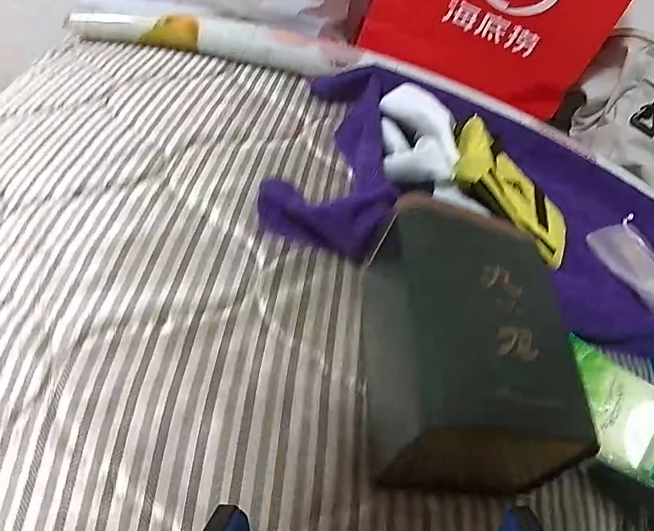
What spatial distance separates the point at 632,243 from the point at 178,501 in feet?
1.387

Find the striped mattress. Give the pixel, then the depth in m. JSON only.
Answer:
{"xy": [62, 346], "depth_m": 0.189}

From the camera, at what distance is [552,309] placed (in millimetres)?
197

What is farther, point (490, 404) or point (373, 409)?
point (373, 409)

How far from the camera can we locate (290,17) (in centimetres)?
39.3

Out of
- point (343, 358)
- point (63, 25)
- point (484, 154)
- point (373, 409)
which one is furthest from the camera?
point (63, 25)

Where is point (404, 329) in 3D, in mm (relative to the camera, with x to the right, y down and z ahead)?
(29, 24, 181)

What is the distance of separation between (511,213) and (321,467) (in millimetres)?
196

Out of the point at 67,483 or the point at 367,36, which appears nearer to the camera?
the point at 67,483

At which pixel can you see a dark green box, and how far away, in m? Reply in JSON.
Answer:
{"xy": [462, 346], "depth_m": 0.165}

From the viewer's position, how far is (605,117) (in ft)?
1.559

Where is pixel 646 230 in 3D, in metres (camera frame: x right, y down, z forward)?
(0.311, -0.053, 0.414)

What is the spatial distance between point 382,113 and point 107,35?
0.833 feet

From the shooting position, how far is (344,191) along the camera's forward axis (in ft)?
1.029

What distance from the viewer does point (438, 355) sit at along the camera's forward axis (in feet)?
0.527

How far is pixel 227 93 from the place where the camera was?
0.363 m

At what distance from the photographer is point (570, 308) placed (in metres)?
0.268

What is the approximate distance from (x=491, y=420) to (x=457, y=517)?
0.068 meters

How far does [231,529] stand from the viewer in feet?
0.314
